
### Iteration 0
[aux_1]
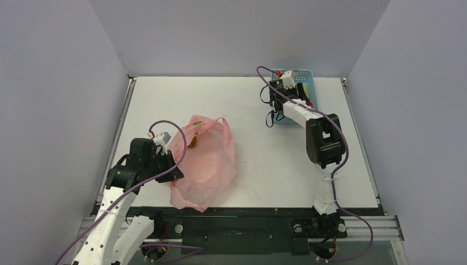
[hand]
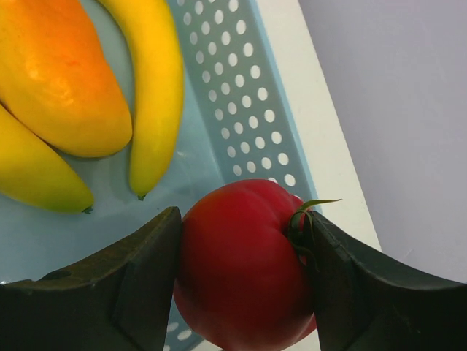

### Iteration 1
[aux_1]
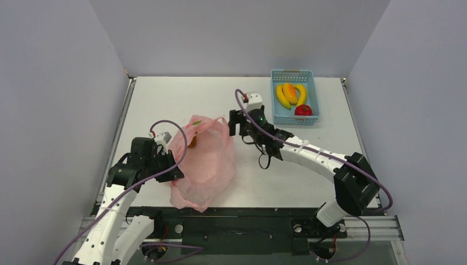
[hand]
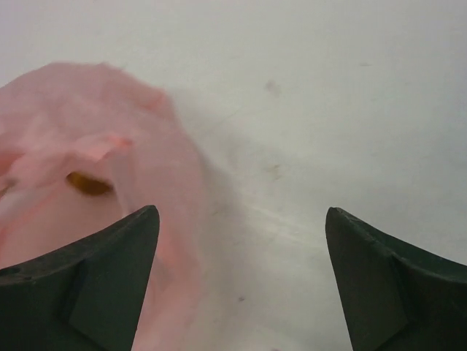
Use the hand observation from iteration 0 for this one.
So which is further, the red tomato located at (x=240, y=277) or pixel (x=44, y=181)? Pixel (x=44, y=181).
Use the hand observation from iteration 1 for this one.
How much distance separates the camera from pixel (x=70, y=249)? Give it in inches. 3.8 inches.
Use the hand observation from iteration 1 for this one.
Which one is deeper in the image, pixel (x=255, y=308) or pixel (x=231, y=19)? Pixel (x=231, y=19).
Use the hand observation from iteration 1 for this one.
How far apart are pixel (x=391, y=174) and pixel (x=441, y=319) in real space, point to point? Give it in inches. 10.4 inches.
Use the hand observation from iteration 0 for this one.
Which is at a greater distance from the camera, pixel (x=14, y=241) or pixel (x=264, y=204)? Pixel (x=14, y=241).
